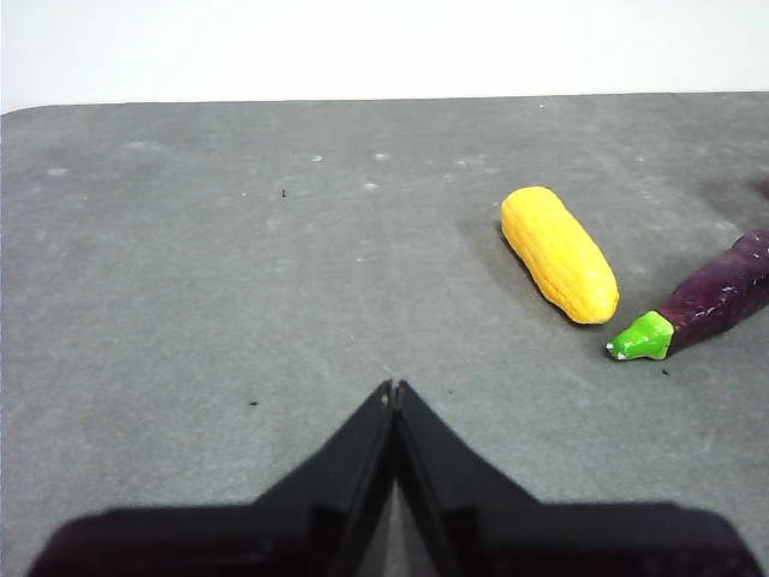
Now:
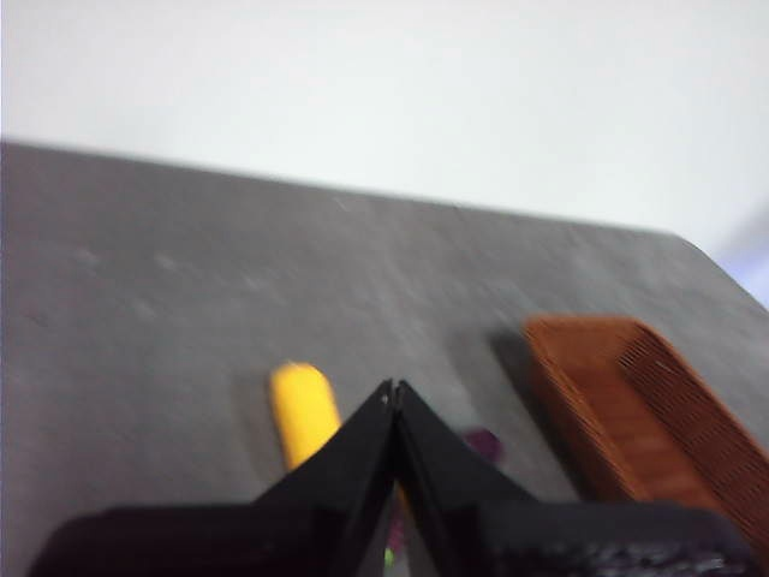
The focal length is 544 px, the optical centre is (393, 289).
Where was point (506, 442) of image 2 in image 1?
out of view
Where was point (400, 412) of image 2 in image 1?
on the gripper
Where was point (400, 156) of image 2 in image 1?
[599, 44]
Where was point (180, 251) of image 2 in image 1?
[392, 148]
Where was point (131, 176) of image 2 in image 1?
[341, 109]
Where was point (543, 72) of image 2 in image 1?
out of view
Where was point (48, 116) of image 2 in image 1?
[270, 70]
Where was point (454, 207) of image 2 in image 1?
[672, 94]
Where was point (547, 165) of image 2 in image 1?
out of view
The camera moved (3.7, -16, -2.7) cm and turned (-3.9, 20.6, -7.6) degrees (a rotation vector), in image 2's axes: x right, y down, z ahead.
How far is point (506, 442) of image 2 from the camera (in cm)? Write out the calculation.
Same point in image 1: out of view, so can't triangulate
Depth by eye ≈ 50.1 cm
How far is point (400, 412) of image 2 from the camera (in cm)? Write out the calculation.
Same point in image 1: it moves with the camera, so can't triangulate
Depth by eye ≈ 11.2 cm
